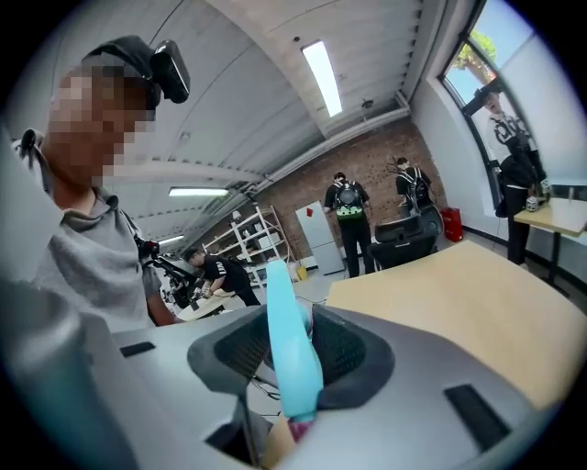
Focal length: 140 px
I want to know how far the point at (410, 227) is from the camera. around 0.74 metres
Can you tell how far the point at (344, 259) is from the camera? around 3.06 metres
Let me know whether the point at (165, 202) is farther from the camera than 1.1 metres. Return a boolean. true
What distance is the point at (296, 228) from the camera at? around 3.54 metres
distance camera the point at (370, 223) around 2.81 metres
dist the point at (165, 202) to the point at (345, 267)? around 4.13 metres
